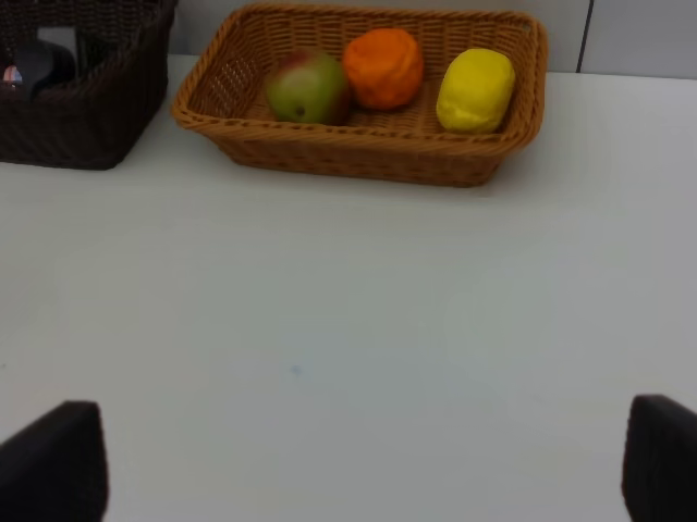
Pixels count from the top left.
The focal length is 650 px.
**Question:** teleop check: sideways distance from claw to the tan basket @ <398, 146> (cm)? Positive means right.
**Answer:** +3.5

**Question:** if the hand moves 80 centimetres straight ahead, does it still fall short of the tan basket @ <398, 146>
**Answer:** No

